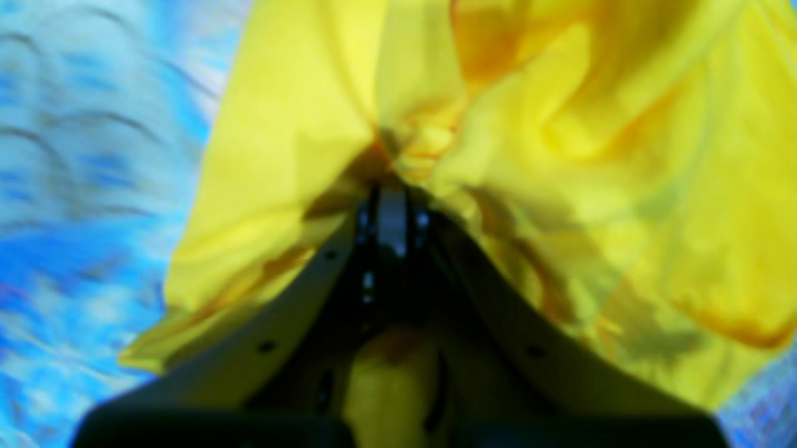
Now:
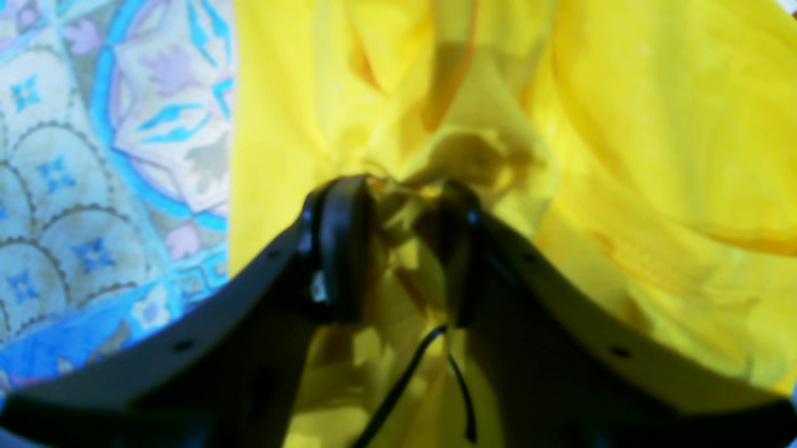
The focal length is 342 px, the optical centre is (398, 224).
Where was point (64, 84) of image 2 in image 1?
out of view
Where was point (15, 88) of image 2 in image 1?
out of view
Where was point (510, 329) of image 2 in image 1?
on the gripper
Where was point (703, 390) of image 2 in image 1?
on the gripper
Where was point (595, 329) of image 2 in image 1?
on the gripper
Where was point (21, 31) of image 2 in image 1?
out of view
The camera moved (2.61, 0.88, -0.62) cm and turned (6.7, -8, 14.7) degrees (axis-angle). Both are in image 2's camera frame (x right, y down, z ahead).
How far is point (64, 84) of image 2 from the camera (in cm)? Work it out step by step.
In image 1: out of view, so can't triangulate
Estimated depth ≈ 10.7 cm
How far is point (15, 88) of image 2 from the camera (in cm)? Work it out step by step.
In image 1: out of view, so can't triangulate
Estimated depth ≈ 10.5 cm
